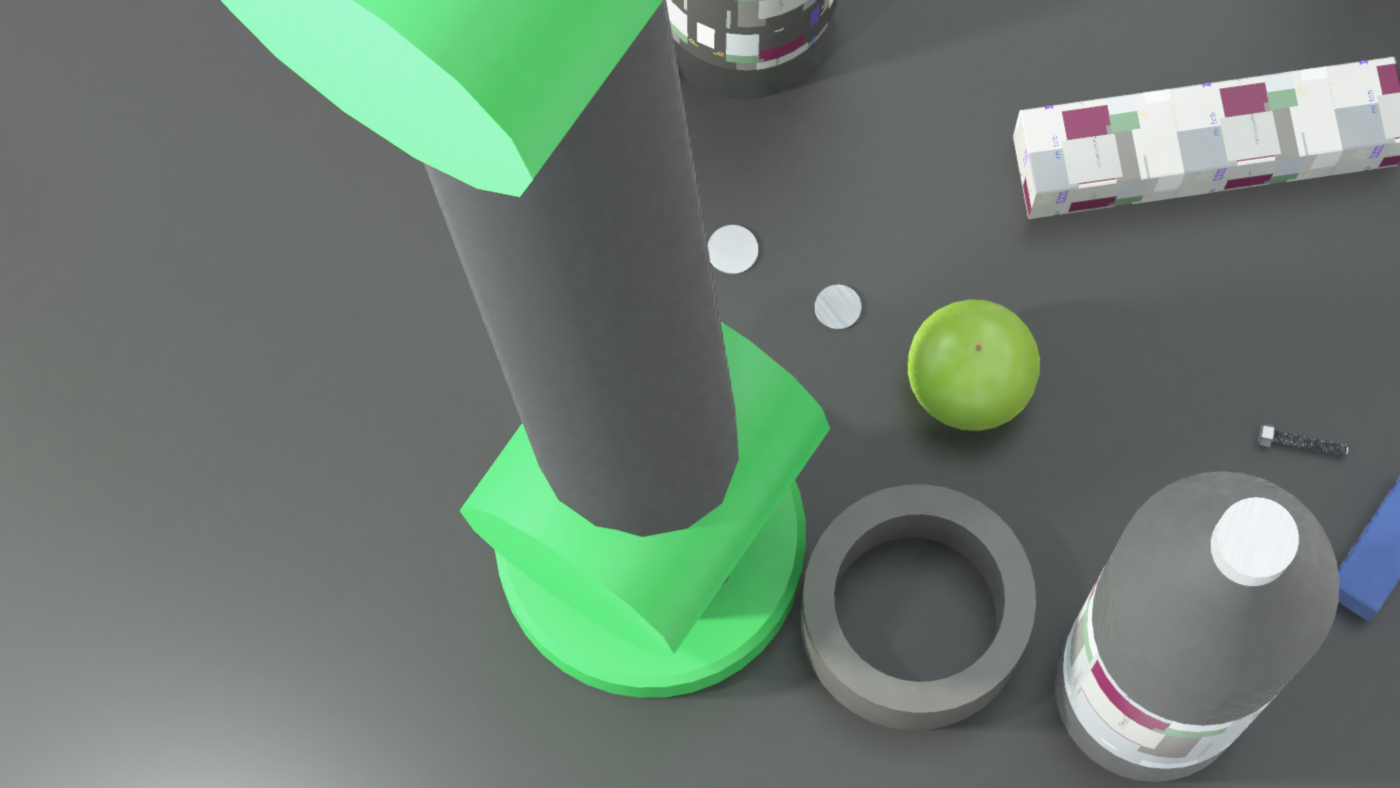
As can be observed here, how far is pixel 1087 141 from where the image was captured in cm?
158.3

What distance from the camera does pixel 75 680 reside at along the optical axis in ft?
5.11

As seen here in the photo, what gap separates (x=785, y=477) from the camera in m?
1.41

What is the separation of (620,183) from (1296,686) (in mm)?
650

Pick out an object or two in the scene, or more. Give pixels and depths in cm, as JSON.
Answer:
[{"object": "coin", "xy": [838, 307], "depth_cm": 160.1}, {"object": "bolt", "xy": [1298, 441], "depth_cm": 157.9}]

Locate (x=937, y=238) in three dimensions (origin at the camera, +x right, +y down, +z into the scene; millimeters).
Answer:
(112, -73, 1611)

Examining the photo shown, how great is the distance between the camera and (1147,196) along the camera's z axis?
1.61 meters

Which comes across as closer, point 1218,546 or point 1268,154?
point 1218,546

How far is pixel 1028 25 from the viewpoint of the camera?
1639 mm

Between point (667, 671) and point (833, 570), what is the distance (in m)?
0.09

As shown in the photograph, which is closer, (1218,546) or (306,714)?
(1218,546)

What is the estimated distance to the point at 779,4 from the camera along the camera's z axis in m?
1.52

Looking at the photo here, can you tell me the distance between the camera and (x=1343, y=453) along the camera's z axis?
1578 mm

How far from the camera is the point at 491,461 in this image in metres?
1.58

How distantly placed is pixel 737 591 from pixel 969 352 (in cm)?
15.0

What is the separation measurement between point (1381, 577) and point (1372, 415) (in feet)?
0.28

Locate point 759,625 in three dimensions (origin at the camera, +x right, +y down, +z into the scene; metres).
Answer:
(0.027, 0.104, 1.528)

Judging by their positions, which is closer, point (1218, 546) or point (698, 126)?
point (1218, 546)
